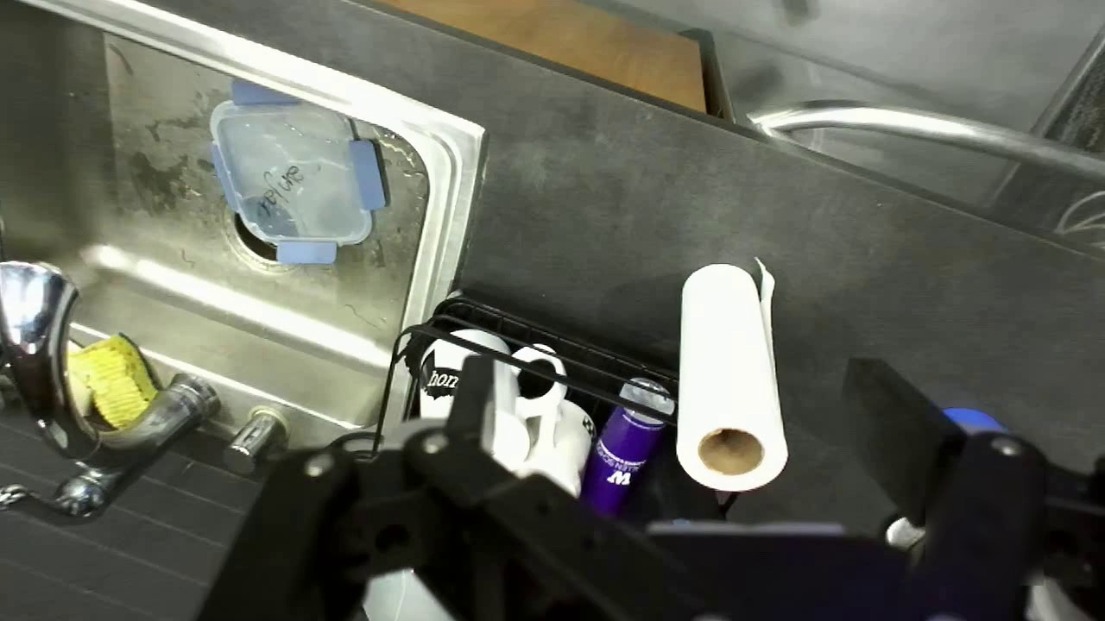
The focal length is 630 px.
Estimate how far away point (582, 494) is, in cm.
59.1
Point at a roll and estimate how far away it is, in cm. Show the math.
Pixel: (742, 451)
Edge pixels: (679, 381), (774, 373)
Size in the image = sqrt((774 - 679)^2 + (381 - 373)^2) = 95 px
Actual size: about 6.3 cm
Depth = focal length * actual size / size in the image = 630 * 6.3 / 95 = 41.8 cm
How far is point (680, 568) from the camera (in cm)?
7.6
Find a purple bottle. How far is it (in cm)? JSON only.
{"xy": [619, 454], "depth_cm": 55.6}
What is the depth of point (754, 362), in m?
0.435
